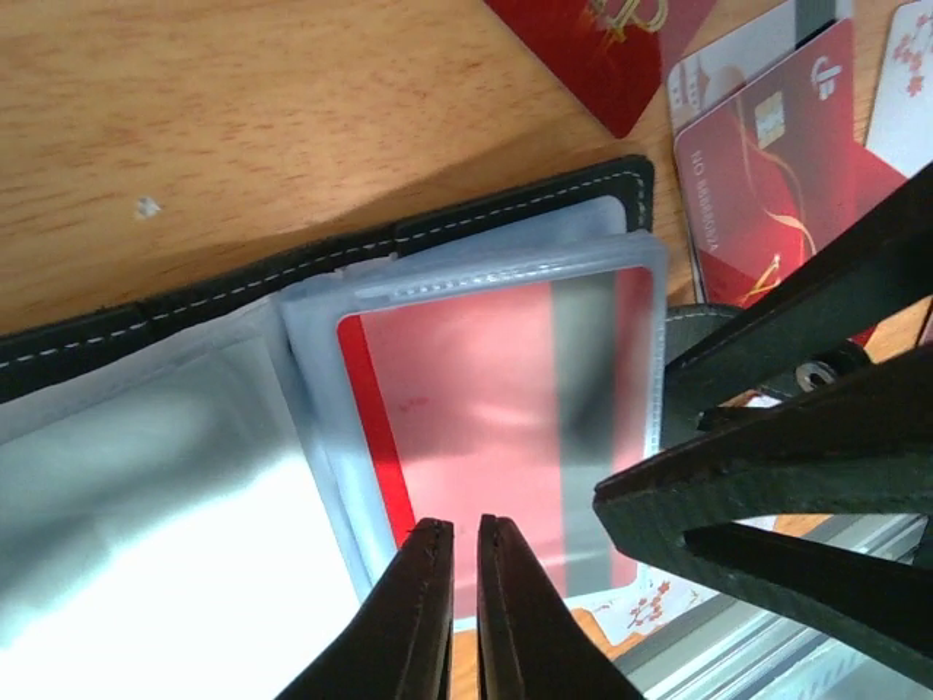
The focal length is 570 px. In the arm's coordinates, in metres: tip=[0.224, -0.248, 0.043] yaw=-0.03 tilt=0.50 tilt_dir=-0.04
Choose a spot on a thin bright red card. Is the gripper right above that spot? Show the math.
Thin bright red card: at (503, 400)
Spot straight below the gripper: (416, 478)
Gap right in the image: about 0.017 m
Gap up in the image: about 0.016 m
Image right, in the arm's axes = (cos(yaw), sin(yaw)) = (cos(-0.03), sin(-0.03)) = (1.000, -0.030)
Image up, in the arm's axes = (-sin(yaw), cos(yaw)) = (0.030, 1.000)
Move = gap right * image right + gap up * image up = 0.017 * (1.000, -0.030) + 0.016 * (0.030, 1.000) = (0.017, 0.015) m
Target = tip + move = (0.224, -0.248) + (0.017, 0.015) = (0.241, -0.233) m
Length of the move = sqrt(0.017^2 + 0.015^2) = 0.023 m
Lined up (within 0.02 m)? 0.023 >= 0.02, so no
